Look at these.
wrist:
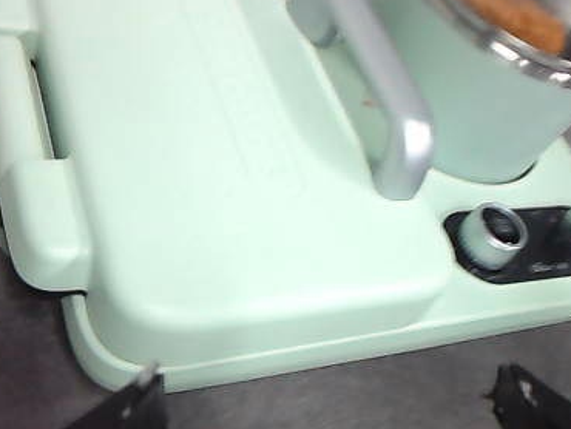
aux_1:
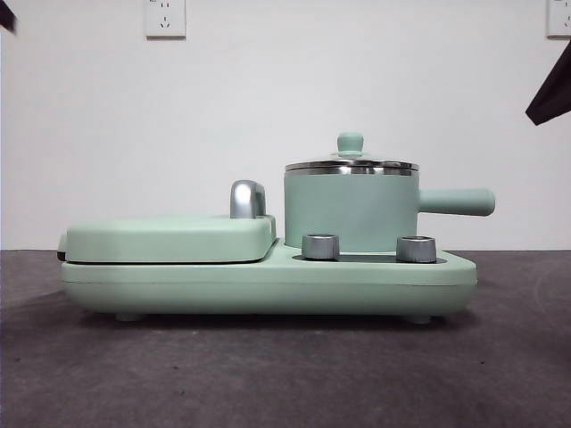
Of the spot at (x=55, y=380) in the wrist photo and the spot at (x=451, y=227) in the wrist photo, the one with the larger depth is the spot at (x=451, y=227) in the wrist photo.
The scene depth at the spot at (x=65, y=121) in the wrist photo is 30.1 cm.
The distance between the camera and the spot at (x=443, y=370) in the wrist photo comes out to 39.6 cm.
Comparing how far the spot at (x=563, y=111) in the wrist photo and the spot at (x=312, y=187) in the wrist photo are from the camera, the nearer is the spot at (x=312, y=187) in the wrist photo.
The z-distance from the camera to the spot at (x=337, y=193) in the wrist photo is 32.3 cm.
